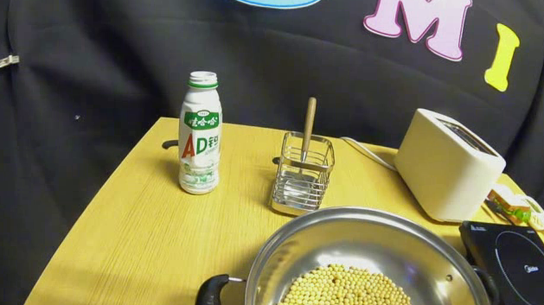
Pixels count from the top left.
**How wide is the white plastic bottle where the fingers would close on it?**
5.8cm

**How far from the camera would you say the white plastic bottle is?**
35.4cm

